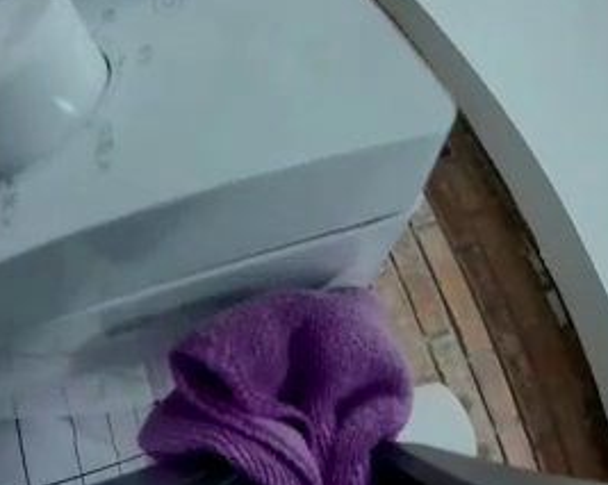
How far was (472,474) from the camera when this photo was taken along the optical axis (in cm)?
6.0

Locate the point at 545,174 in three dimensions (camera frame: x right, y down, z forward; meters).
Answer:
(0.386, -0.117, 0.485)

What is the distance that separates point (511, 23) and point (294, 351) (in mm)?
917

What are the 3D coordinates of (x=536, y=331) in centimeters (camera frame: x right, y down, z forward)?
(40.8, 14.9, 52.0)

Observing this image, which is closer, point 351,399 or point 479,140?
point 351,399

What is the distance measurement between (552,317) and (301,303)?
25.03 inches

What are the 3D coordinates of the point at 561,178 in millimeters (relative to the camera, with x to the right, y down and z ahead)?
(417, -112, 483)

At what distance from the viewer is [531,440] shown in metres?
0.45

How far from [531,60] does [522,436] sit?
72.6cm

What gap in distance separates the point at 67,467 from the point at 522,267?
0.71 metres

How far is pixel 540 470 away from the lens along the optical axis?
0.43 m

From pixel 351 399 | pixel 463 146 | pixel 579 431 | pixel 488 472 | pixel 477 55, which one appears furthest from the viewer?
pixel 463 146

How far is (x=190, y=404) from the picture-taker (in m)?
0.08

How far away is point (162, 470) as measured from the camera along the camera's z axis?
0.07m

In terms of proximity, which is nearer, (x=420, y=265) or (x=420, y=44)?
(x=420, y=265)

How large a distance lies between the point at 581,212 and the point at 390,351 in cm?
56.1

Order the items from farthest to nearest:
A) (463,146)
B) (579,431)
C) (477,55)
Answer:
(463,146) → (477,55) → (579,431)

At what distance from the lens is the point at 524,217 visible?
0.56 metres

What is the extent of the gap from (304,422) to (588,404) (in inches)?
26.73

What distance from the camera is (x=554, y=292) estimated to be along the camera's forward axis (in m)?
0.55

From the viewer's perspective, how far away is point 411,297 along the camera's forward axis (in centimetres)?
54.4

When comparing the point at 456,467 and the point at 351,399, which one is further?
the point at 351,399

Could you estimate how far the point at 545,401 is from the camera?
0.47 metres
